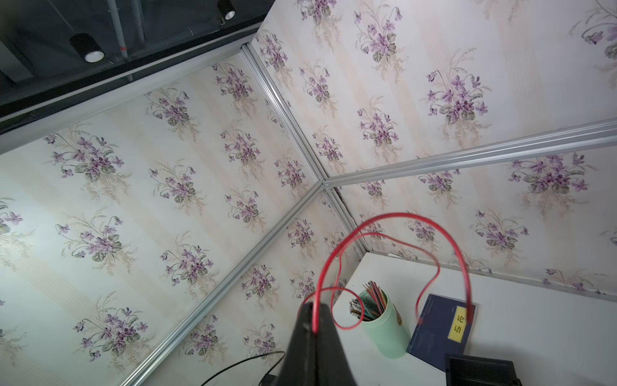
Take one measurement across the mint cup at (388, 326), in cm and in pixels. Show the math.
Actual size ≈ 10.2 cm
Opposite edges: (370, 339), (401, 318)
Apparent size = √((401 - 370)² + (339 - 318)²) = 37 px
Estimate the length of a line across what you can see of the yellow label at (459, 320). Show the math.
Actual size ≈ 8.8 cm
Opposite edges: (454, 340), (463, 307)
Apparent size = √((463 - 454)² + (340 - 307)²) = 34 px
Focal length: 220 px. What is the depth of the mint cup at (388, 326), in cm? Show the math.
Depth = focal length · actual size / apparent size = 220 · 10.2 / 37 = 60.6 cm
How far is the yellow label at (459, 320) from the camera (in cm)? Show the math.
Depth = focal length · actual size / apparent size = 220 · 8.8 / 34 = 56.9 cm
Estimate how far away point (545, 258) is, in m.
0.55
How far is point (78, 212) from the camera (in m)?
0.52
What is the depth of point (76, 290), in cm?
51.1
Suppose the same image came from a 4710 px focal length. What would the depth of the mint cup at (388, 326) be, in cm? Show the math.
Depth = focal length · actual size / apparent size = 4710 · 10.2 / 37 = 1298.4 cm
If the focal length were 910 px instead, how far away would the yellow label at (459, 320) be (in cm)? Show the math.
Depth = focal length · actual size / apparent size = 910 · 8.8 / 34 = 235.5 cm
